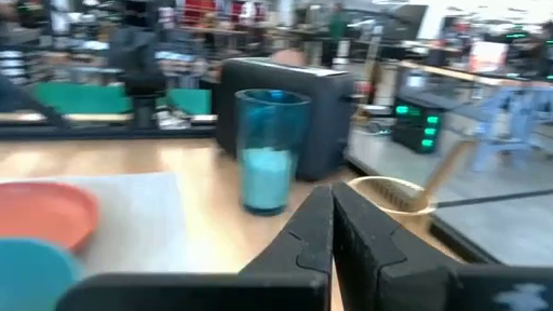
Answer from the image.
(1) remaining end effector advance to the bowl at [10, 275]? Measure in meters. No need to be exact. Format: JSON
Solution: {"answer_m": 0.13}
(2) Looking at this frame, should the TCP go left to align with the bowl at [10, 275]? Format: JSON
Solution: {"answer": true}
